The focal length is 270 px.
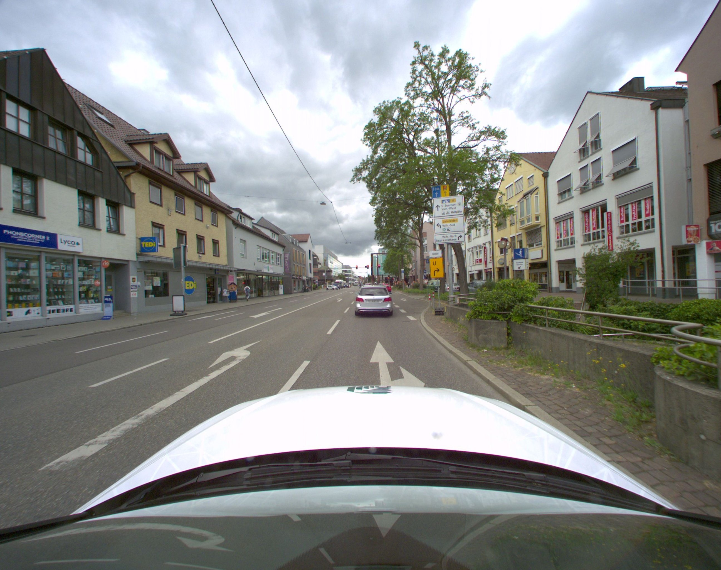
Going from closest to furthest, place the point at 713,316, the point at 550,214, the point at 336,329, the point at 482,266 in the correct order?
the point at 336,329
the point at 713,316
the point at 550,214
the point at 482,266

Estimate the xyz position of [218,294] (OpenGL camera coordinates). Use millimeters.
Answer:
(-13879, -1074, -25480)

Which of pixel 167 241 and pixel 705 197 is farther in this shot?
pixel 167 241

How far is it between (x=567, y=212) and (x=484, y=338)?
2468 centimetres

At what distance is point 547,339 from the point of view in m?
4.61

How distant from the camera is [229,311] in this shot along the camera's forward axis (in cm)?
1779

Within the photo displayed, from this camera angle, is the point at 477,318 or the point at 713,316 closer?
the point at 477,318

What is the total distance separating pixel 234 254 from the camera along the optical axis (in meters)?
27.8

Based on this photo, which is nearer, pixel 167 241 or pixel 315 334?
pixel 315 334

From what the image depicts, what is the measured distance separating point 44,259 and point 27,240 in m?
1.04

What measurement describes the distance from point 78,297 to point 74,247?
7.65ft

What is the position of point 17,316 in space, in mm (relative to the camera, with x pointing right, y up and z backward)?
(-13598, -1285, -10534)

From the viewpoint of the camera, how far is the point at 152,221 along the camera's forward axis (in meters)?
17.4

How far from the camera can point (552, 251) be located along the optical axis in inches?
1025

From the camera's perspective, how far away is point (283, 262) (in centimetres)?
4411

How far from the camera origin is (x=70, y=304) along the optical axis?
1260cm

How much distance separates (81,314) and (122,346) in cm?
877

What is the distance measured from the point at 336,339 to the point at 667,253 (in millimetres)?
21025

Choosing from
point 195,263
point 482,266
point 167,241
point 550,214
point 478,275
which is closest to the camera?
point 167,241

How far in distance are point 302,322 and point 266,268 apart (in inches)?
1000

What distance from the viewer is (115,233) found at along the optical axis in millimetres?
14722

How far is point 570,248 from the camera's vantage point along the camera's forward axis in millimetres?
23778

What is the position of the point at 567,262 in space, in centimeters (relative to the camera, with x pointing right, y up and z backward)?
(1962, 205, -2623)
